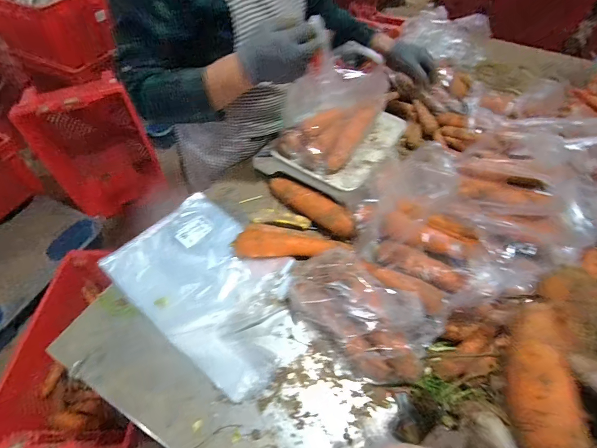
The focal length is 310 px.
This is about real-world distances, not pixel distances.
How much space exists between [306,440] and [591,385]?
35.7cm

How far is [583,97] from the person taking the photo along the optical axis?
888 millimetres

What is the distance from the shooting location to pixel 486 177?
52.8 centimetres

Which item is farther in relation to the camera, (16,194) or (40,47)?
(40,47)

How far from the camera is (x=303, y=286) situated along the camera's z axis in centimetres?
51.6

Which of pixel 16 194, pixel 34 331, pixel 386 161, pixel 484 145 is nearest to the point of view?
pixel 386 161

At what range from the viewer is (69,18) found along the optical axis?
5.116ft

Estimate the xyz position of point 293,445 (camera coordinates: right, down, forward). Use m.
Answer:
(-0.007, 0.311, 0.432)

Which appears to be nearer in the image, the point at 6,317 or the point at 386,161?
the point at 386,161

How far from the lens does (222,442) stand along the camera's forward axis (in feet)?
1.429

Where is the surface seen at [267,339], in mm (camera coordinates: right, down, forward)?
(-52, 195, 519)

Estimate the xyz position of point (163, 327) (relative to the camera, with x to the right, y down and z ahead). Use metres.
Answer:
(-0.229, 0.175, 0.520)

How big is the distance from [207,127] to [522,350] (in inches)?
26.74

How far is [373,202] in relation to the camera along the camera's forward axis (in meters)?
0.584

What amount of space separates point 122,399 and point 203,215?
34.8cm

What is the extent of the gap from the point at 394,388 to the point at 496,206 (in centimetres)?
32.0

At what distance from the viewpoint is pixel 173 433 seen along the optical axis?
1.460ft

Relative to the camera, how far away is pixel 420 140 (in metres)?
0.838

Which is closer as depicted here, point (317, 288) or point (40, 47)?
point (317, 288)

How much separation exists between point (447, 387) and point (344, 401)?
16.0 centimetres

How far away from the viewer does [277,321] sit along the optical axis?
0.536m

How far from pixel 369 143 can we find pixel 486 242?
1.124ft

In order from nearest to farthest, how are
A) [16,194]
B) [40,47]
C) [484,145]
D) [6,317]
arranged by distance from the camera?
[484,145] → [6,317] → [16,194] → [40,47]
